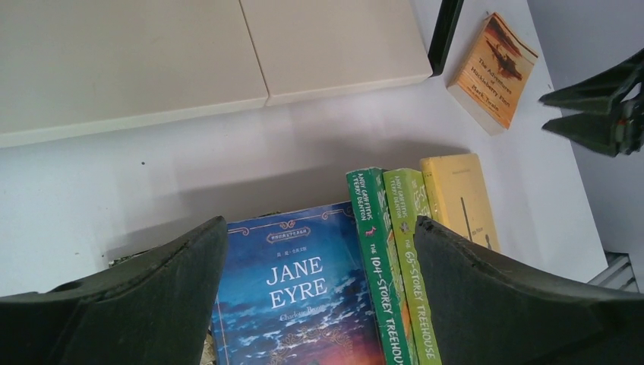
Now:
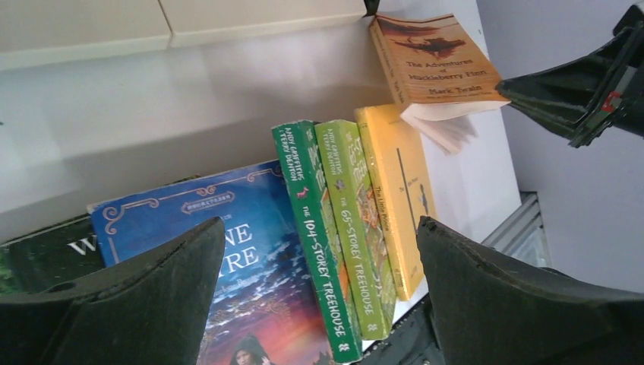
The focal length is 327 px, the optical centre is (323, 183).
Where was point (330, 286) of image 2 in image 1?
[393, 322]
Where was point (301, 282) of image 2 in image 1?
[364, 318]
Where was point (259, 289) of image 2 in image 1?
[326, 319]
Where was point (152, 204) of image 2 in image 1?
[244, 232]
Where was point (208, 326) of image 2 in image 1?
[279, 347]
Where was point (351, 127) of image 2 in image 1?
[416, 175]
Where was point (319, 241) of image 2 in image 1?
[384, 277]
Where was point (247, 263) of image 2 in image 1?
[317, 293]
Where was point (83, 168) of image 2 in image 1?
[192, 200]
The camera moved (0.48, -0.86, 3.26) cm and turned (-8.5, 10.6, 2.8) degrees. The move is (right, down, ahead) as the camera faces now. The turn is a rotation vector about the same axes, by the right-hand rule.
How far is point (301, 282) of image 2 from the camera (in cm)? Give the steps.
Match in image 1: (364, 318)
Lens distortion: small
Without the rotation = (364, 318) rotated by (8.5, -10.6, -2.8) degrees = (308, 263)
Disparity in y = 263 - 282 = -19 px
Pixels from centre = 263 - 183 = 80 px
Depth = (focal length · move down - pixels from centre · move ahead) / disparity = (327 · (-0.86) - 80 · 3.26) / (-19) = (-281.22 - 260.8) / (-19) = -542.02 / (-19) = 28.5 cm
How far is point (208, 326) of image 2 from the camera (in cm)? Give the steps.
Match in image 1: (279, 347)
Lens distortion: small
Without the rotation = (279, 347) rotated by (8.5, -10.6, -2.8) degrees = (227, 298)
Disparity in y = 298 - 326 = -28 px
Pixels from centre = 298 - 183 = 115 px
Depth = (focal length · move down - pixels from centre · move ahead) / disparity = (327 · (-0.86) - 115 · 3.26) / (-28) = (-281.22 - 374.9) / (-28) = -656.12 / (-28) = 23.4 cm
